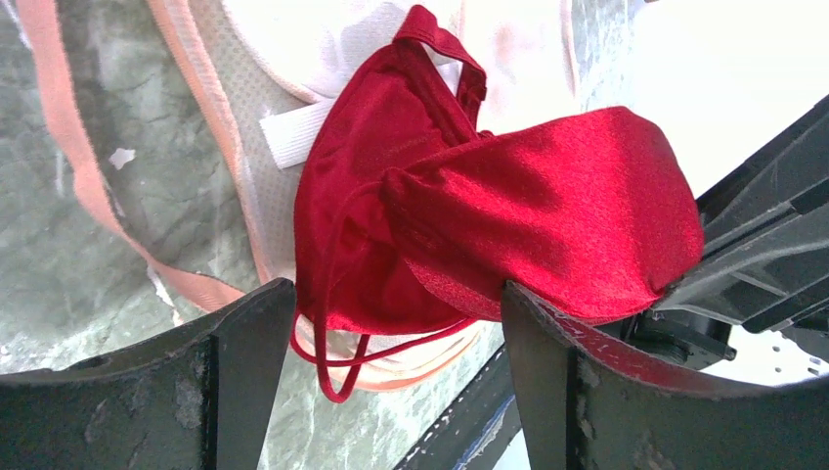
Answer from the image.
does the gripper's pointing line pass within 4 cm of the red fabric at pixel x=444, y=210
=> Yes.
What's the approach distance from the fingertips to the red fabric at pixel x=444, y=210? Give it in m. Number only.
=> 0.018
